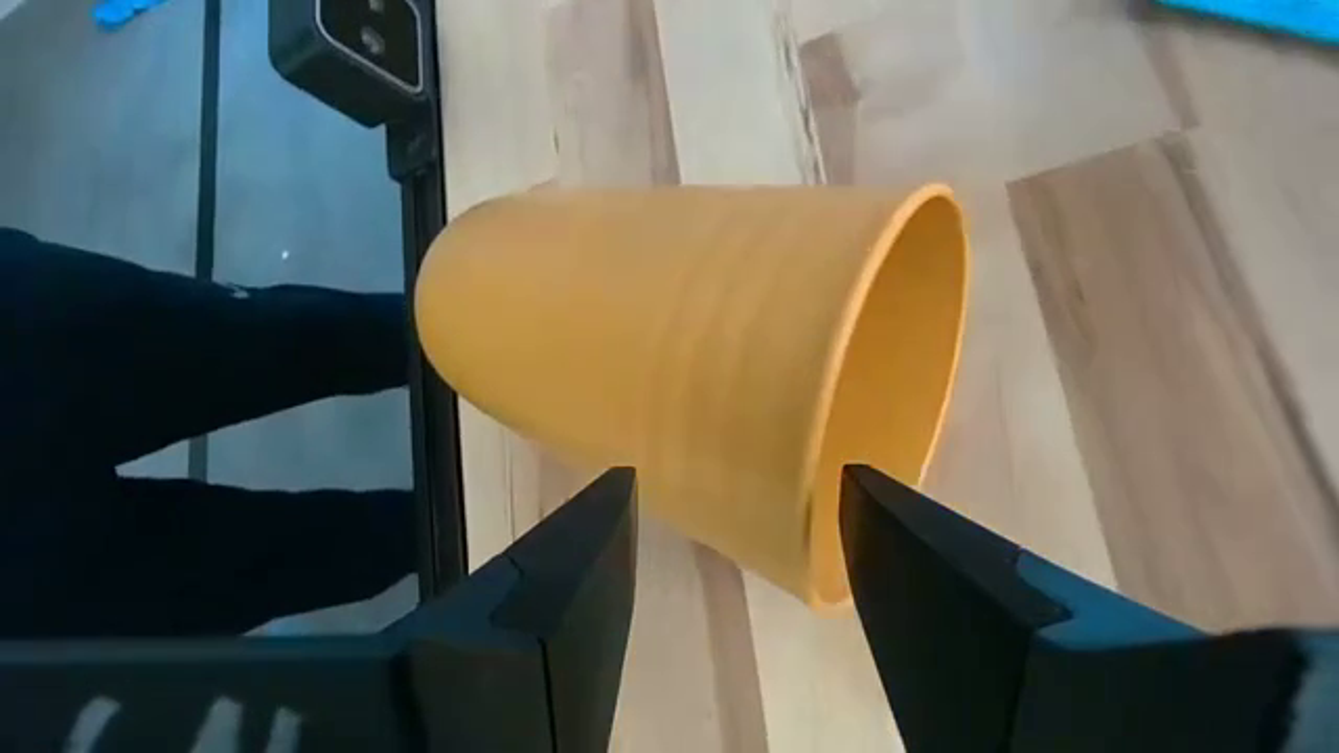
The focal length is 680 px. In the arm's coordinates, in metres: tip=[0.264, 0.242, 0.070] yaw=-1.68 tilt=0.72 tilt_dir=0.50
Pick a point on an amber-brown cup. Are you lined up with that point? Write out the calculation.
Amber-brown cup: at (670, 377)
Spot straight below the gripper: (852, 505)
Error right in the picture ≈ -0.014 m
Error up in the picture ≈ 0.021 m
Picture right, in the arm's axes = (cos(yaw), sin(yaw)) = (cos(-1.68), sin(-1.68)) = (-0.109, -0.994)
Picture up, in the arm's axes = (-sin(yaw), cos(yaw)) = (0.994, -0.109)
Move = error right × picture right + error up × picture up = -0.014 × (-0.109, -0.994) + 0.021 × (0.994, -0.109) = (0.022, 0.012) m
New position = tip + move = (0.264, 0.242) + (0.022, 0.012) = (0.286, 0.254) m
Distance to move = √(0.022² + 0.012²) = 0.025 m
Lined up (within 0.02 m)? 0.025 ≥ 0.02, so no
